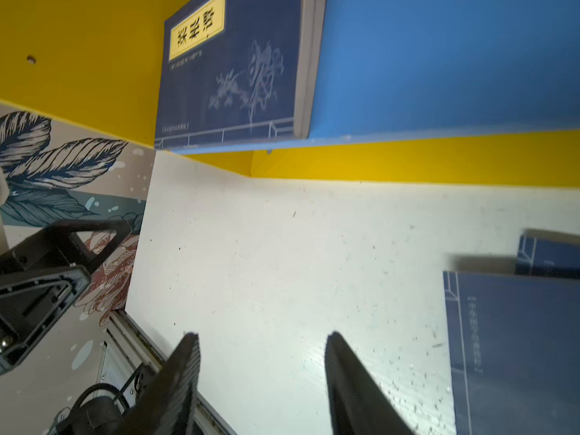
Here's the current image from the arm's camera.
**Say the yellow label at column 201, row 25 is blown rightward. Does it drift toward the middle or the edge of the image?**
the middle

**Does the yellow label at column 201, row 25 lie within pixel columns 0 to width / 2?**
yes

